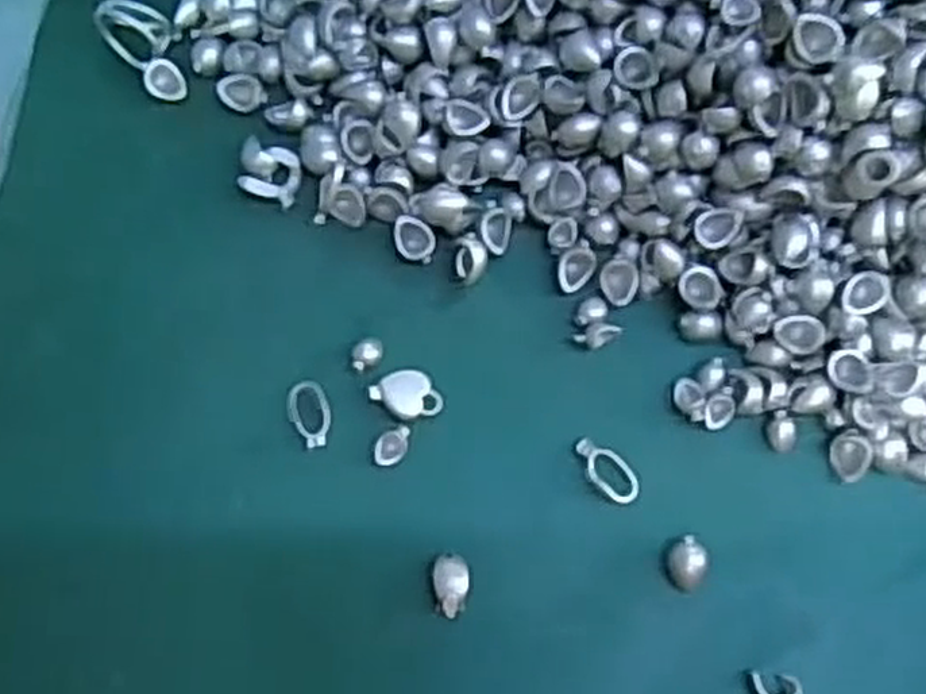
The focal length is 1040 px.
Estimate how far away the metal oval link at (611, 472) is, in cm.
26.9
